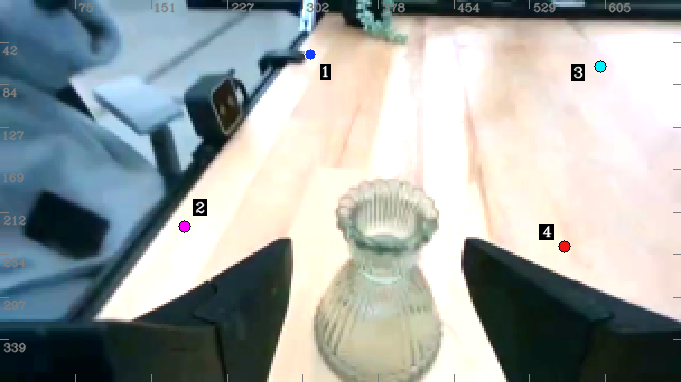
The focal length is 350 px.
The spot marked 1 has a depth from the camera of 533 millimeters.
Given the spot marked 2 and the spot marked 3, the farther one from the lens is the spot marked 3.
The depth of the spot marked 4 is 242 millimeters.
